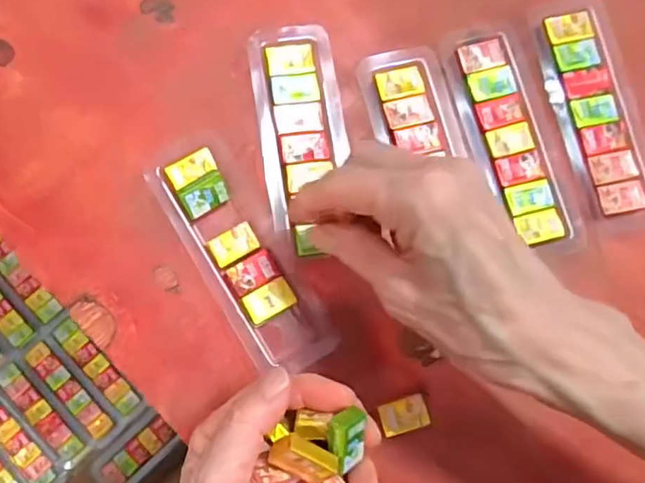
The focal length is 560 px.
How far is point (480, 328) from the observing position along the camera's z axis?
21.3 centimetres

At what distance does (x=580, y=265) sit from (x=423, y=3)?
0.18 metres

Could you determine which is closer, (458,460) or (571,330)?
(571,330)

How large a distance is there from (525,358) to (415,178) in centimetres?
7.6

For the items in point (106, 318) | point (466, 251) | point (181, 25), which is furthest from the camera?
point (181, 25)

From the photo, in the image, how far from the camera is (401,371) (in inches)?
12.05

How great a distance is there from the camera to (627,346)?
222 mm

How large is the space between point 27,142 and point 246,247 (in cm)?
13.6

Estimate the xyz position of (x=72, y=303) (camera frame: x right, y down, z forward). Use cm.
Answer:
(-13.3, 3.3, 28.0)

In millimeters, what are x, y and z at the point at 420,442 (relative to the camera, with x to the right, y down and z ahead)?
(50, 108, 301)

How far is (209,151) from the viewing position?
0.30m

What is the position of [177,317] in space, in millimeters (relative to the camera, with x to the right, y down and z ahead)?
(-79, 42, 292)

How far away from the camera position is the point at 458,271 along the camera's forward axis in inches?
8.40

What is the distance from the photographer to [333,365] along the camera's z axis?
301 millimetres

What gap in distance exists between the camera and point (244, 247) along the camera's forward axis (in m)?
0.30

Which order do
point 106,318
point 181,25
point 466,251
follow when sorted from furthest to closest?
point 181,25 > point 106,318 > point 466,251

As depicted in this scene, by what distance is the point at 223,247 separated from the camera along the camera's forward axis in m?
0.29

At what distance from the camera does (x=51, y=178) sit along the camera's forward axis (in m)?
0.29

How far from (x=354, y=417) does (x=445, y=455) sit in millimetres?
91

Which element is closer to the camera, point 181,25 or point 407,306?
point 407,306

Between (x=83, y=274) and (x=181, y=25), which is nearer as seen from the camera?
(x=83, y=274)

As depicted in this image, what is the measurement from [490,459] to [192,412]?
0.16 metres
